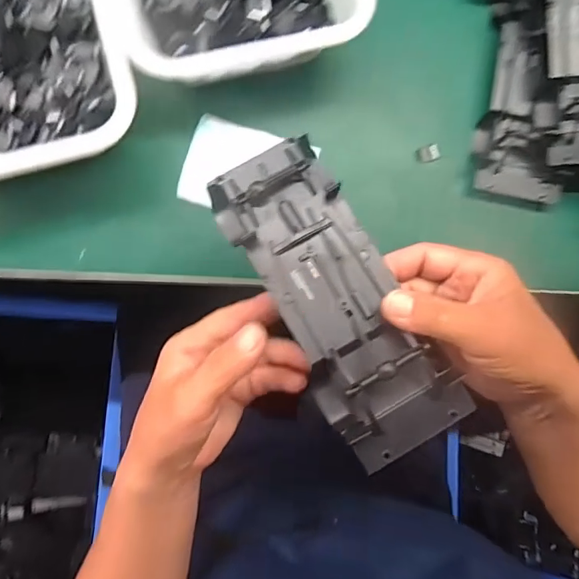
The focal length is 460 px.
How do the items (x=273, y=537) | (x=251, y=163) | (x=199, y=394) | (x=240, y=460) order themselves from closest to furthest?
(x=199, y=394) < (x=251, y=163) < (x=273, y=537) < (x=240, y=460)

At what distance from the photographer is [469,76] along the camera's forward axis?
0.398 meters

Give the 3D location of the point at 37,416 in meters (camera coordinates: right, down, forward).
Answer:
(-0.438, 0.221, 0.799)

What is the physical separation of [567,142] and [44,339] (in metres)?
0.808

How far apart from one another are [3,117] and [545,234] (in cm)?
45.2

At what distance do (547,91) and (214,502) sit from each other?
1.592 feet

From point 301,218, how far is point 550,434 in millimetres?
201

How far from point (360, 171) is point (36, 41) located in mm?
280

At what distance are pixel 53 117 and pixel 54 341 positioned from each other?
54.7 centimetres

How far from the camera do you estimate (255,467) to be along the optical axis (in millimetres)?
475

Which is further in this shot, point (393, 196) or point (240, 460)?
point (240, 460)

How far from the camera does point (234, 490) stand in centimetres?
47.0

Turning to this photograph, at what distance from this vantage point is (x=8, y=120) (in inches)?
14.04

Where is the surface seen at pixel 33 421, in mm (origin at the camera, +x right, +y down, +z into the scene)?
(-444, 229, 795)

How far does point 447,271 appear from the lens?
26.9cm

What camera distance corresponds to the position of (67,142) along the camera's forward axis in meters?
0.315

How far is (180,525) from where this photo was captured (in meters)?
0.313

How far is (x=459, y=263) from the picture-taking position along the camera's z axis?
0.875 feet

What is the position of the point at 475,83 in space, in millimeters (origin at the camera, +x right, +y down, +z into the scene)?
(161, -178, 396)

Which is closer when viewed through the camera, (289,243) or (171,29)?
(289,243)

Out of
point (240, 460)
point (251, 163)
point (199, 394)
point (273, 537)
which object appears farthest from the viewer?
point (240, 460)

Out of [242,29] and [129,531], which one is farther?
[242,29]

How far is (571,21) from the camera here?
360 millimetres
